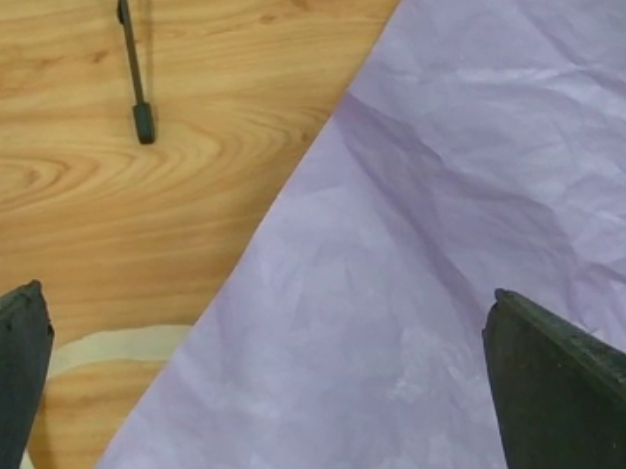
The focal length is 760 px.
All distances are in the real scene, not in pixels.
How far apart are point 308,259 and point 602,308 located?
0.14 meters

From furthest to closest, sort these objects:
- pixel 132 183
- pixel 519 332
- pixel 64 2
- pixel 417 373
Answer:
pixel 64 2 > pixel 132 183 > pixel 417 373 > pixel 519 332

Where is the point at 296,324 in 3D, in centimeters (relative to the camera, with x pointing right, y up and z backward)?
(-0.8, -3.8, -32.5)

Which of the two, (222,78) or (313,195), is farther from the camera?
(222,78)

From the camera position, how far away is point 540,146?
0.40 metres

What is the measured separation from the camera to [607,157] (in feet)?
1.30

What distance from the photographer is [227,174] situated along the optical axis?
0.40 m

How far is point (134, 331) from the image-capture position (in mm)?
380

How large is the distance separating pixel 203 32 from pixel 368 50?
92mm

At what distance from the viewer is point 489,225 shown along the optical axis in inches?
14.76

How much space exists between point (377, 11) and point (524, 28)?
0.264 ft

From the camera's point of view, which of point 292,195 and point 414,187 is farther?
point 414,187

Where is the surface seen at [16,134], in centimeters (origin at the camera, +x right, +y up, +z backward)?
(-16.2, 5.5, -40.7)

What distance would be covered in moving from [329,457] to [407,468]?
1.25 inches

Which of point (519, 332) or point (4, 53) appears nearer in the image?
point (519, 332)

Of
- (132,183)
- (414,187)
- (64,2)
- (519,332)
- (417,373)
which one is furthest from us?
(64,2)

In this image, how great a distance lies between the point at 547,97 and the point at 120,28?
0.776 feet

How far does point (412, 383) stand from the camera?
321 mm

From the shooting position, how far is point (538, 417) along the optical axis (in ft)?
0.40

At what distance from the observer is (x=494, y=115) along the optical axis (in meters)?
0.40

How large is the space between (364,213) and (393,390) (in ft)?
0.26

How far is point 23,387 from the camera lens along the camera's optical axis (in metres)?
0.13

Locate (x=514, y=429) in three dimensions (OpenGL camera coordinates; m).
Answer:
(0.034, -0.033, -0.133)
